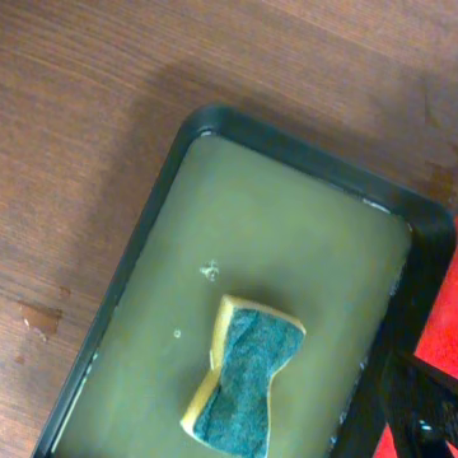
1. Estimate how far the sponge sits to the left or right of the gripper tips. Give it in mm.
48 millimeters to the right.
2. How far past the fingertips, in the pointing direction, is the sponge in mm?
131 millimeters.
